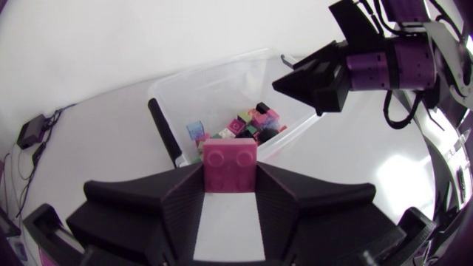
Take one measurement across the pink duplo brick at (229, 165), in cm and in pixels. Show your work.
Physical size: about 3.0 cm
Edges: (203, 165), (256, 165)
Size in pixels = 256 - 203 = 53 px
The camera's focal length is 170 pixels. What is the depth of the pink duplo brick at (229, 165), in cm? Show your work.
Depth = focal length * physical size / size in pixels = 170 * 3.0 / 53 = 9.6 cm
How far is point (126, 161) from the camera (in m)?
0.34
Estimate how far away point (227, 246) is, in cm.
24.5
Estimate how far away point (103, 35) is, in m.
0.36
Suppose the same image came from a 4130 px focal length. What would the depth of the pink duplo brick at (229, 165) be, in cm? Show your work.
Depth = focal length * physical size / size in pixels = 4130 * 3.0 / 53 = 233.8 cm
